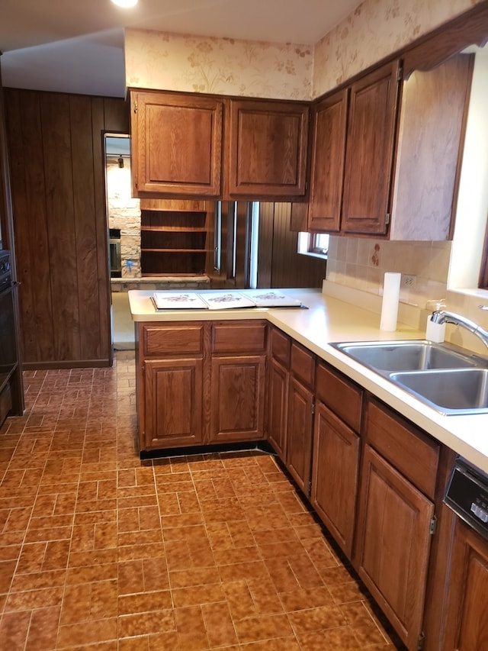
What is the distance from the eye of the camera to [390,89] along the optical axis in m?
2.22

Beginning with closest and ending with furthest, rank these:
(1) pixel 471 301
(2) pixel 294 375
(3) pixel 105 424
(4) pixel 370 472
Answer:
(4) pixel 370 472, (1) pixel 471 301, (2) pixel 294 375, (3) pixel 105 424

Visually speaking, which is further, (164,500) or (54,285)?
(54,285)

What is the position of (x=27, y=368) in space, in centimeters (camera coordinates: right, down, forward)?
(-200, 39, 470)

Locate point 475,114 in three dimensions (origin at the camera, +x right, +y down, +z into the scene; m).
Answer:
(0.99, -0.90, 2.17)

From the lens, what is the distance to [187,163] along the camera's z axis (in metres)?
2.89

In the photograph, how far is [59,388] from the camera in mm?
4242

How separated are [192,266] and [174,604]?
8055 millimetres

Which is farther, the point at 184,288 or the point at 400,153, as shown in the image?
the point at 184,288

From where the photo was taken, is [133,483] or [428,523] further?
[133,483]

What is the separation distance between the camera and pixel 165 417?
9.64 ft

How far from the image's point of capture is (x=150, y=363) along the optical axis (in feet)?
9.26

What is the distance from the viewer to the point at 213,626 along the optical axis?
1.80 meters

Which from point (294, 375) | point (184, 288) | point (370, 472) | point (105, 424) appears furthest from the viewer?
point (184, 288)

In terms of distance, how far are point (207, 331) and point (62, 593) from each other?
143 cm

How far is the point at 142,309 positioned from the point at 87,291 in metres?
2.05

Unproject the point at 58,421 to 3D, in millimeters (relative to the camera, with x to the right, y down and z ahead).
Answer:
(-1293, 669, 3549)

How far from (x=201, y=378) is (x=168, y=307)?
1.50ft

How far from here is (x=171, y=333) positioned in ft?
9.21

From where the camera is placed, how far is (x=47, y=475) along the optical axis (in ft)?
9.23

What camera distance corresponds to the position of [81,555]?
85.0 inches

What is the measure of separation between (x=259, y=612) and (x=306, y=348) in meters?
1.10

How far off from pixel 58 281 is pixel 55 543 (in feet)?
9.44
